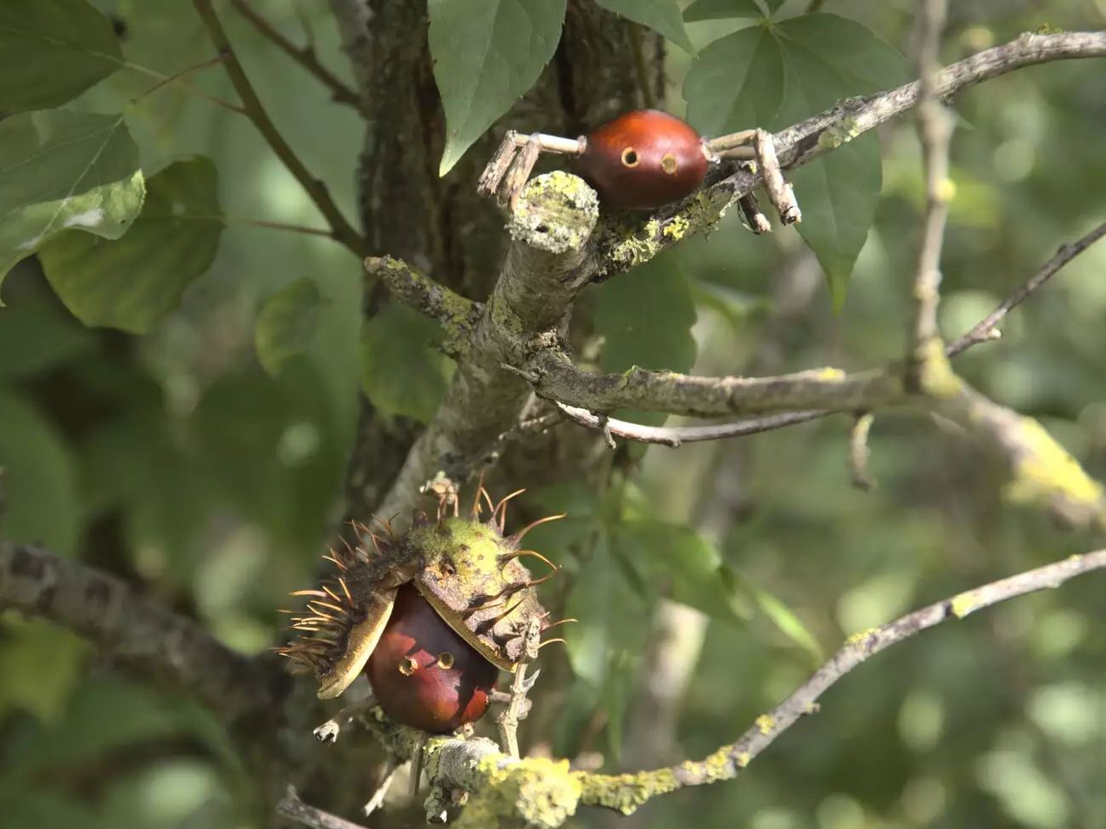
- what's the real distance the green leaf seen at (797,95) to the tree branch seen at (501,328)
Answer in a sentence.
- The 3D distance between the green leaf seen at (797,95) and the tree branch seen at (501,328) comes to 107 millimetres.
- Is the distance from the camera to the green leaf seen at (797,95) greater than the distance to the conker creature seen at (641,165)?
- Yes
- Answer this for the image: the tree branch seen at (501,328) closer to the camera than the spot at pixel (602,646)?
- Yes
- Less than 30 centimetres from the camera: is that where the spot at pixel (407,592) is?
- No
